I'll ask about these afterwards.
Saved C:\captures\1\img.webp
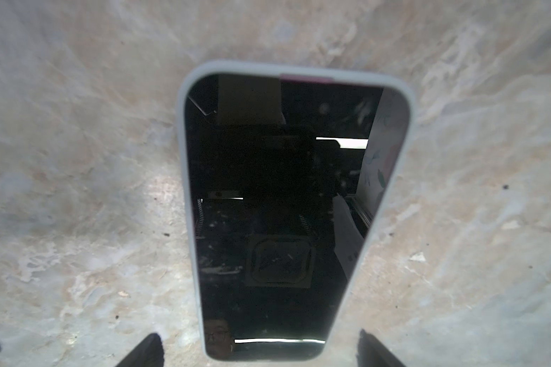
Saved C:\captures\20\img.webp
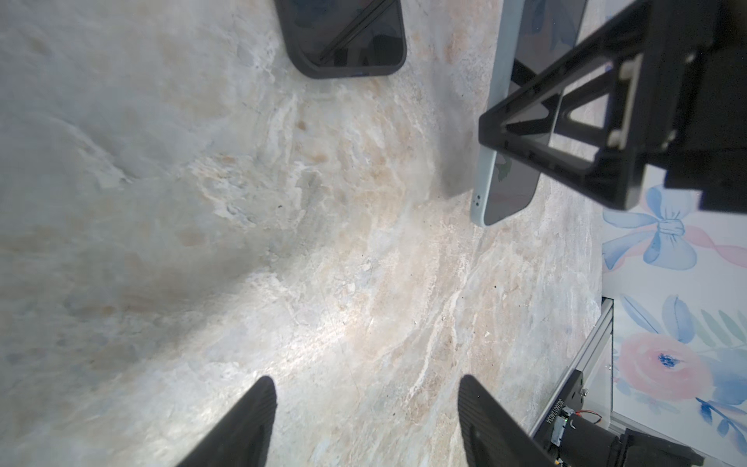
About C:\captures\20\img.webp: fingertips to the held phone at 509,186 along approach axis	11 centimetres
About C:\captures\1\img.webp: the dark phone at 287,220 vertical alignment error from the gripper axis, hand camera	up 4 centimetres
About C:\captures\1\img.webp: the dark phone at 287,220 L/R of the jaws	right
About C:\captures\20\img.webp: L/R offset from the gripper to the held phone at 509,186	right 10 centimetres
